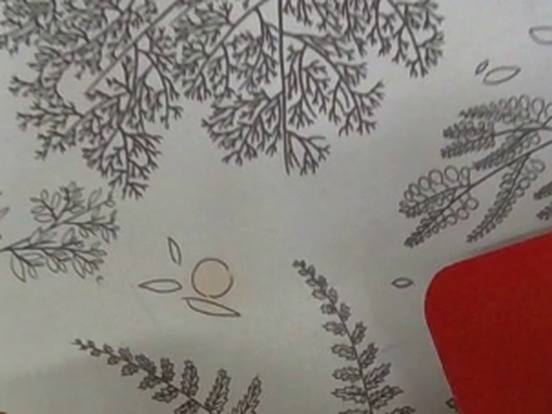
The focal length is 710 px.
Operator: Quick check: how far is the surface at <347, 70> from the surface at <71, 128>? No need to be exact. Say it as you would aloud.
Robot: five centimetres
Operator: Give me the range from the camera to the surface at <447, 270>. No need to be exact. Say it as you would aloud.
Robot: twelve centimetres
Operator: Range to the surface at <347, 70>? No need to be exact. Say it as you would aloud.
Robot: thirteen centimetres
Operator: How far from the camera would you say the surface at <330, 250> is? No need to be exact. Say it as you would aloud.
Robot: twelve centimetres
Operator: distance from the surface at <330, 250> to the surface at <447, 270>? No need to be exact. Say it as you would aloud.
Robot: two centimetres
Operator: When you look at this photo, can you tell me which of the two, the surface at <71, 128> or the surface at <470, 389>, is positioned farther away from the camera that took it?
Robot: the surface at <71, 128>
Operator: Along the viewing direction, how far away is the surface at <254, 165>? No need to be exact. Say it as you would aloud.
Robot: thirteen centimetres
Operator: How far does the surface at <175, 104> lie from the point of view of this shot? No need to be exact. Say it as you would aloud.
Robot: thirteen centimetres
